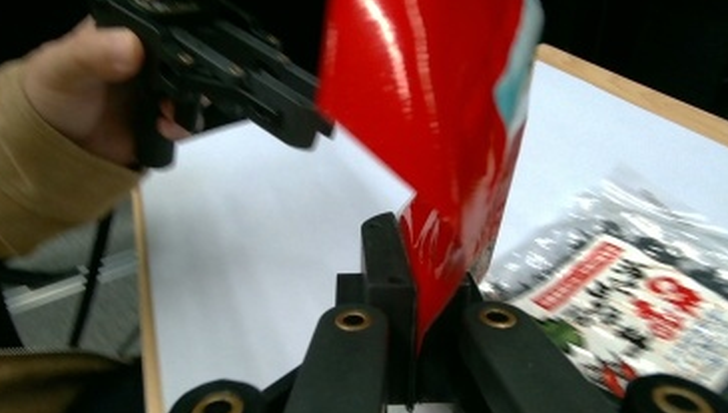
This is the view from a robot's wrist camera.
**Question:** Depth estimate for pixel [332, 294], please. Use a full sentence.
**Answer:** The z-distance from the camera to pixel [332, 294] is 31.5 centimeters.

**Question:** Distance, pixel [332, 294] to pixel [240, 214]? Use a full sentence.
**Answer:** The actual distance between pixel [332, 294] and pixel [240, 214] is close to 13.4 centimeters.

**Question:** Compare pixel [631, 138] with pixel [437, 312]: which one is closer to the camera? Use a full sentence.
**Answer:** Depth-wise, of pixel [631, 138] and pixel [437, 312], the nearer is pixel [437, 312].

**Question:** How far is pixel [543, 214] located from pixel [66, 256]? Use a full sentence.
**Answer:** Measured point to point, pixel [543, 214] and pixel [66, 256] are 149.2 centimeters apart.

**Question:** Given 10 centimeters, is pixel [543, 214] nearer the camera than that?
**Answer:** no

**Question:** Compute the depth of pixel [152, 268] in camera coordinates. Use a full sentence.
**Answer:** The camera sees pixel [152, 268] at a depth of 36.0 centimeters.

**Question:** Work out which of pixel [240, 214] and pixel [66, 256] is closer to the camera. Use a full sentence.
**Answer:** Between pixel [240, 214] and pixel [66, 256], the one more in the foreground is pixel [240, 214].

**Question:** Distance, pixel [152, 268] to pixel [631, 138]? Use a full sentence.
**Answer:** The vector from pixel [152, 268] to pixel [631, 138] has a length of 45.5 centimeters.

